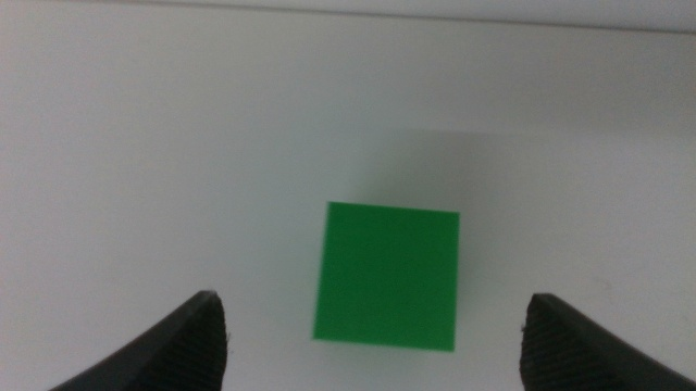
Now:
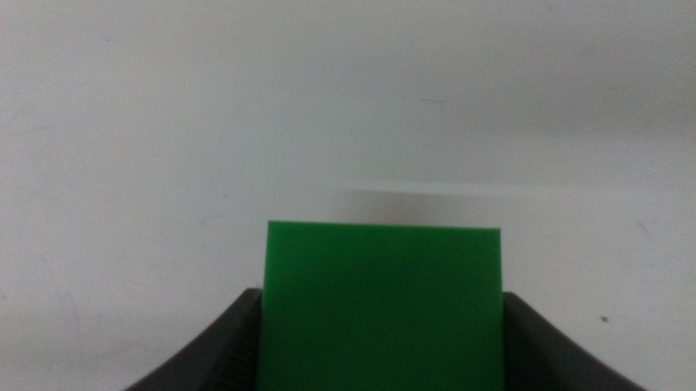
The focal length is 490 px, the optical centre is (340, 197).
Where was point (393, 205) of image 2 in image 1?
out of view
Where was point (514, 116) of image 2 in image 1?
out of view
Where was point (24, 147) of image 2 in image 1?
out of view
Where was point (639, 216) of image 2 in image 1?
out of view
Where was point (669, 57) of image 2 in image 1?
out of view
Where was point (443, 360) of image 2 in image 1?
moved
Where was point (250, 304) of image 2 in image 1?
on the gripper
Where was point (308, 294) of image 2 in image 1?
moved
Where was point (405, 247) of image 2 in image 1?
moved
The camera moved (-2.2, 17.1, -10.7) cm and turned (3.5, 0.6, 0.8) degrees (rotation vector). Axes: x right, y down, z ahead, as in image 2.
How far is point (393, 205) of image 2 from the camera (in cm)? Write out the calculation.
Match in image 1: out of view, so can't triangulate
Estimated depth ≈ 28.4 cm
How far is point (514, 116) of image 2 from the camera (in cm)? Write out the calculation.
Match in image 1: out of view, so can't triangulate
Estimated depth ≈ 30.2 cm
